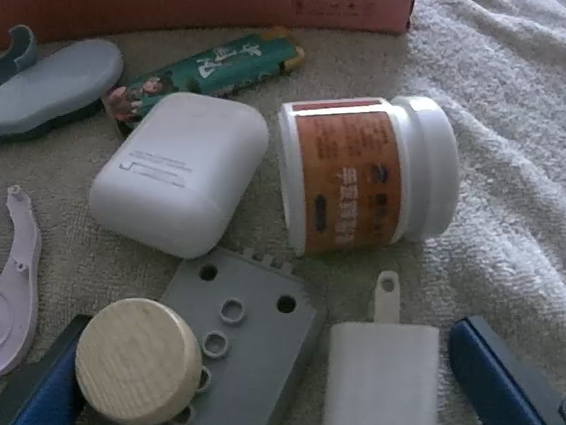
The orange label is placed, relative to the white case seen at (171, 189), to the right in this shot.
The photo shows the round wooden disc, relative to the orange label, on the left.
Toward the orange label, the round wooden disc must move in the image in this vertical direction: up.
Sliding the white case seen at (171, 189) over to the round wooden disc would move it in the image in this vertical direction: down.
